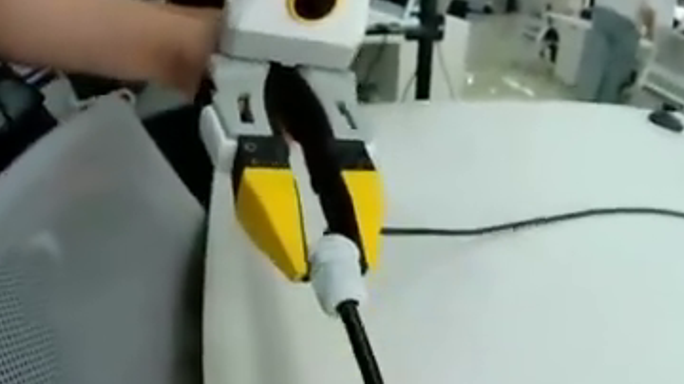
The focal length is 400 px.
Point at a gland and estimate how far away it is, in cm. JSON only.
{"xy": [333, 276], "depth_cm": 14.5}
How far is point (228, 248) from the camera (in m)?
0.357
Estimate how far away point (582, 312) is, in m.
0.302
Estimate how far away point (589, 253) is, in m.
0.362
